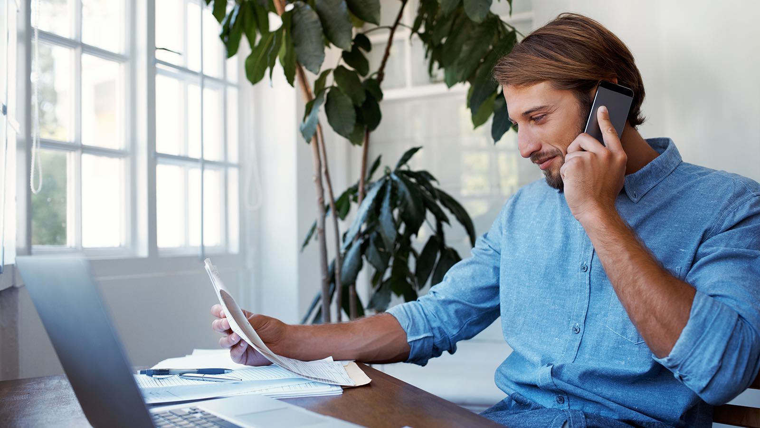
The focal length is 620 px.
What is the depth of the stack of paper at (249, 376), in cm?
95.9
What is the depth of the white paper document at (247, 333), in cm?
100.3
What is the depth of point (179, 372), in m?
1.06
